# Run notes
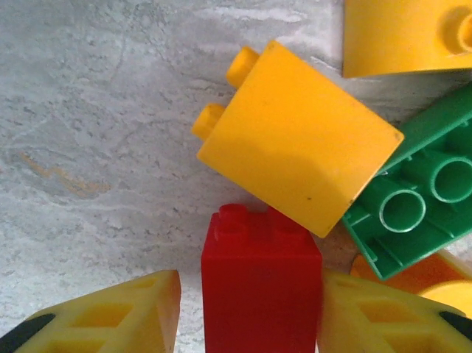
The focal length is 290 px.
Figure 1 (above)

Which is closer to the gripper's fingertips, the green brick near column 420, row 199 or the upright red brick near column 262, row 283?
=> The upright red brick
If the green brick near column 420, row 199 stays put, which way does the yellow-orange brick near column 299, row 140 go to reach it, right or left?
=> Right
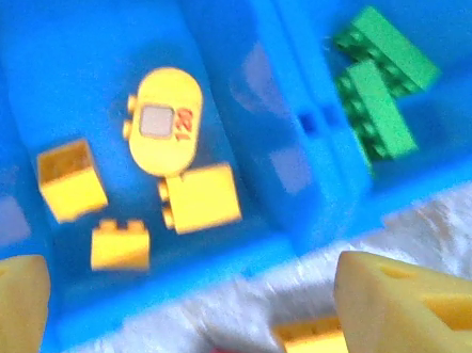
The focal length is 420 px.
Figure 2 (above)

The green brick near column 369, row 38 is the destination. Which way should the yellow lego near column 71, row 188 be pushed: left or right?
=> Right
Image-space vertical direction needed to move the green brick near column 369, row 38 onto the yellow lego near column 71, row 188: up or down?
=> Down
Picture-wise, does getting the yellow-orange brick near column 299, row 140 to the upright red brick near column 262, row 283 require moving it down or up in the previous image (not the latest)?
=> Down
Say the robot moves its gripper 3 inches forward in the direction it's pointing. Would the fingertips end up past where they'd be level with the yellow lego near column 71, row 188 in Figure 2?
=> Nope
